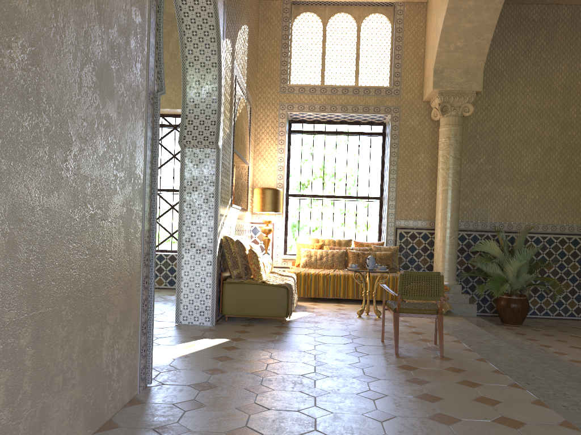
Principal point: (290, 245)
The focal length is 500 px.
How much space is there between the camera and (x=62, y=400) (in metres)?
3.52

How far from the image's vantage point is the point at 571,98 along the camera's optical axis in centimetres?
1330

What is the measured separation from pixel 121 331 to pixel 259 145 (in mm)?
9826

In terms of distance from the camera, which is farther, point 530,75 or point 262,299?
point 530,75

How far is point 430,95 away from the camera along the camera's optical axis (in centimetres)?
1288

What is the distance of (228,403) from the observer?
4.90 m

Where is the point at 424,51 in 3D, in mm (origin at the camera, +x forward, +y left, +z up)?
(13445, -3591, 5208)

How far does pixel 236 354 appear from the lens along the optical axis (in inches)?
270

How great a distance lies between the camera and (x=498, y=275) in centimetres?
1159

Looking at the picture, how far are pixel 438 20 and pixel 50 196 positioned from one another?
1129 cm

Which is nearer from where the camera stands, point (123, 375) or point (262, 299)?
point (123, 375)

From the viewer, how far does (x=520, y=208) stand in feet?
44.1

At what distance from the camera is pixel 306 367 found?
249 inches

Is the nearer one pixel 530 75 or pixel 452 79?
pixel 452 79

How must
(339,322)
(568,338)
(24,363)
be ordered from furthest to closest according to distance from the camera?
(568,338) → (339,322) → (24,363)

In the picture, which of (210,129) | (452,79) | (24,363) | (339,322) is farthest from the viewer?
(452,79)

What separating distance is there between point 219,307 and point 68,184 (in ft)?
20.1

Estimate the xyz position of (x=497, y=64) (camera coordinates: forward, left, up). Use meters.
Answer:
(13.37, -5.50, 4.83)

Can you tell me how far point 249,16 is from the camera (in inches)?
465

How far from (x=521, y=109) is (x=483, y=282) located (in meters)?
4.72

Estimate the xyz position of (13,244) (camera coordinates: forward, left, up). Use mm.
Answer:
(2879, 1585, 6)

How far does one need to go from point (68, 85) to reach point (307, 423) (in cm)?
331

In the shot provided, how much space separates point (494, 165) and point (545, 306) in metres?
4.01
